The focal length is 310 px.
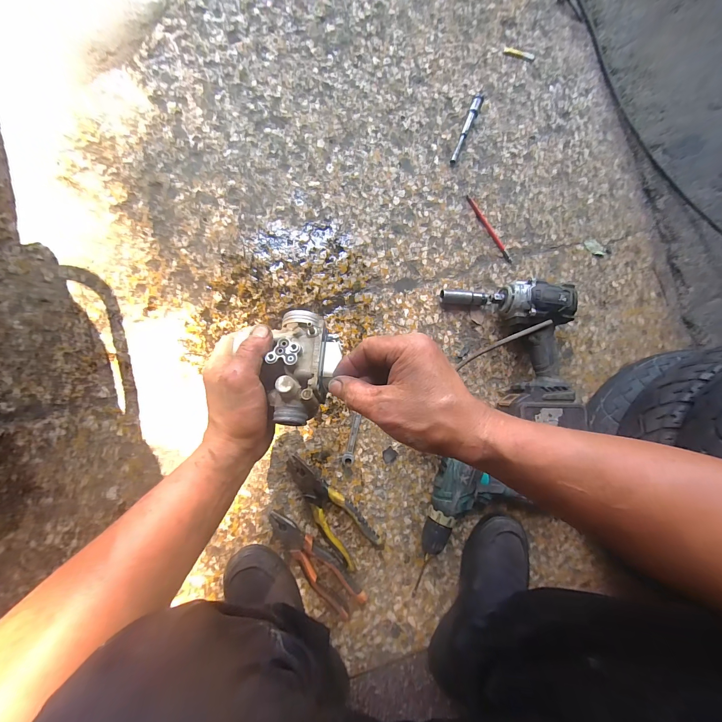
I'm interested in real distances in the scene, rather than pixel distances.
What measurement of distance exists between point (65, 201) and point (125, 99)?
20.0cm

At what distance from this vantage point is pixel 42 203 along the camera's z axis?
1.614 ft

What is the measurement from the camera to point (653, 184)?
56.6 cm

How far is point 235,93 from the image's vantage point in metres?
0.53

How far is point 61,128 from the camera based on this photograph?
0.50 meters

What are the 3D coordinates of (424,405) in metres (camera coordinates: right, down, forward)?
(0.042, 0.030, 0.207)

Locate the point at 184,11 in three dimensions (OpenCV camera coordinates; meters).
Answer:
(-0.307, -0.608, 0.535)

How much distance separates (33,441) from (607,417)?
2.890 ft

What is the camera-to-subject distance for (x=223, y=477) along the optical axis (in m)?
0.26

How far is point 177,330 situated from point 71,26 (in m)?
0.54

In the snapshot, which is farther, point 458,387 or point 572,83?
point 572,83

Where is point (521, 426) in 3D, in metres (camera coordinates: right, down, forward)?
(0.111, 0.045, 0.212)

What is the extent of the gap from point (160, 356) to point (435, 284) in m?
0.47

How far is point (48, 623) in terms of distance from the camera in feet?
0.61

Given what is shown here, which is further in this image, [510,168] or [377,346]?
[510,168]

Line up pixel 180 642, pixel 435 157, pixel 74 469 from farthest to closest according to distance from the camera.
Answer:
pixel 435 157
pixel 74 469
pixel 180 642

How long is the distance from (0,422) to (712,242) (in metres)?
1.20

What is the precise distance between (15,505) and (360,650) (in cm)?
56.4

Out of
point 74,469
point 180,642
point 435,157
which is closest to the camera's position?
point 180,642

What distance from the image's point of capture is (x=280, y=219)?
1.733ft

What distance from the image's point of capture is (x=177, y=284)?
50.5 cm

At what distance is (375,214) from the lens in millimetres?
541

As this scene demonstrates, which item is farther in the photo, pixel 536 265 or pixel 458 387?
pixel 536 265
